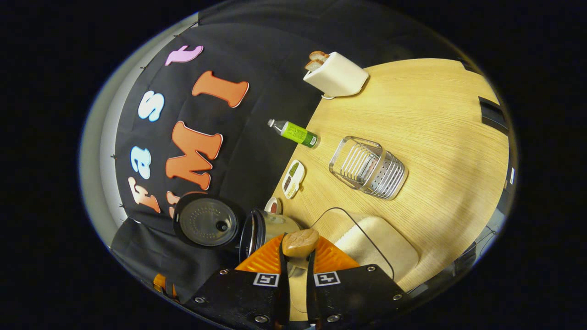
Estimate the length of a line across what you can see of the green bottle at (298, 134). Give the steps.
Physical span ≈ 20.5 cm
Edges: (268, 121), (317, 142)
Apparent span = √((317 - 268)² + (142 - 121)²) = 53 px
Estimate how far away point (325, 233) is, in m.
0.341
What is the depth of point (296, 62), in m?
0.607
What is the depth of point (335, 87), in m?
0.420
